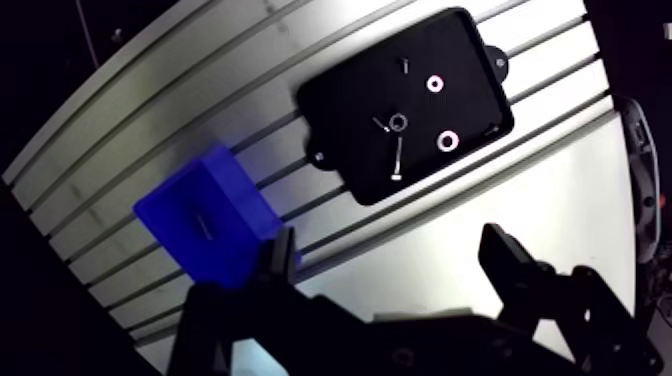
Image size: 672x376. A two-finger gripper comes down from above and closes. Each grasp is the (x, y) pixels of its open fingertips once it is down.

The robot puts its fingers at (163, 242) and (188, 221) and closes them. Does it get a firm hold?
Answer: Yes

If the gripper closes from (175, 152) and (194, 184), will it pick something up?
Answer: Yes

